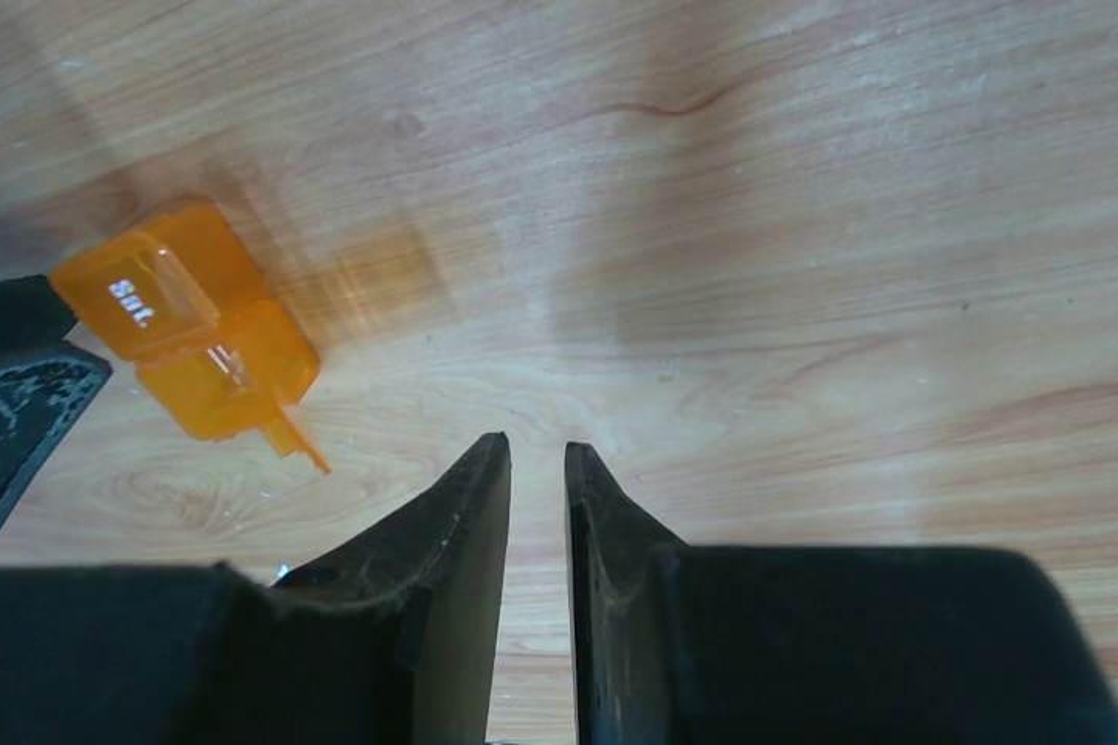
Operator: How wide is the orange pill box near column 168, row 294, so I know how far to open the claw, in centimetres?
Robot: 4.3 centimetres
